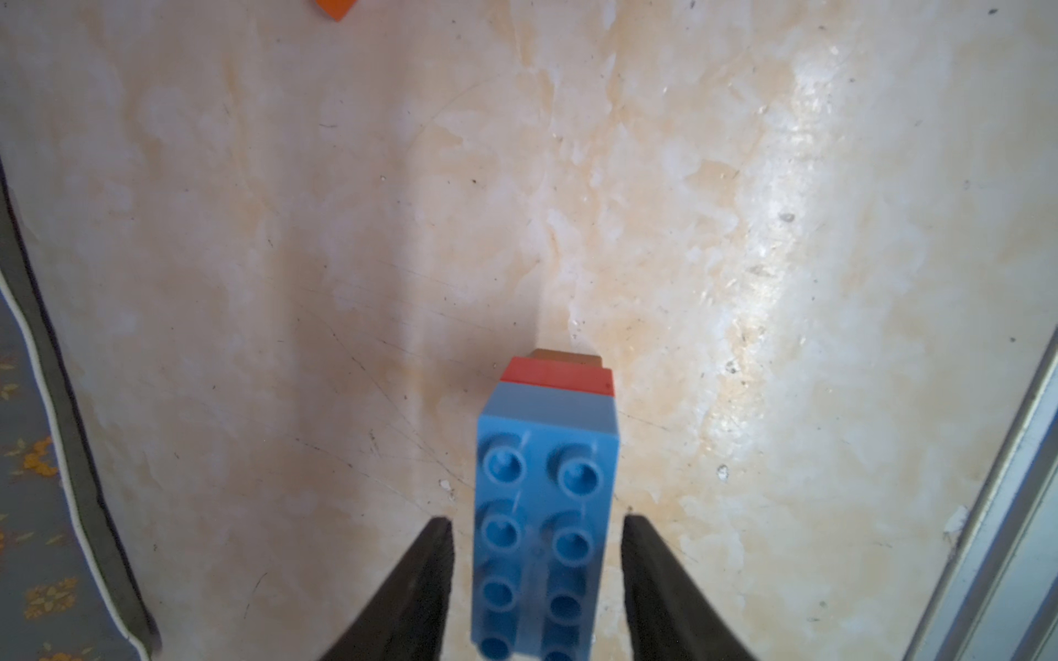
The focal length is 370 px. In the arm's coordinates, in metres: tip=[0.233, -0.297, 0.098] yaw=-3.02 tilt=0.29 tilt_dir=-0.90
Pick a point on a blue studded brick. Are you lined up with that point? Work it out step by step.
Blue studded brick: pixel (544, 486)
Spot straight below the gripper: (535, 537)
Offset right in the picture ≈ 0.004 m
Offset up in the picture ≈ 0.022 m
Picture right, in the arm's axes = (cos(yaw), sin(yaw)) = (cos(-3.02), sin(-3.02)) = (-0.993, -0.121)
Picture up, in the arm's axes = (-sin(yaw), cos(yaw)) = (0.121, -0.993)
Move = offset right × picture right + offset up × picture up = 0.004 × (-0.993, -0.121) + 0.022 × (0.121, -0.993) = (-0.001, -0.022) m
New position = tip + move = (0.233, -0.297) + (-0.001, -0.022) = (0.232, -0.319) m
Distance to move = √((-0.001)² + (-0.022)²) = 0.022 m
Lined up (within 0.02 m)? 0.022 ≥ 0.02, so no
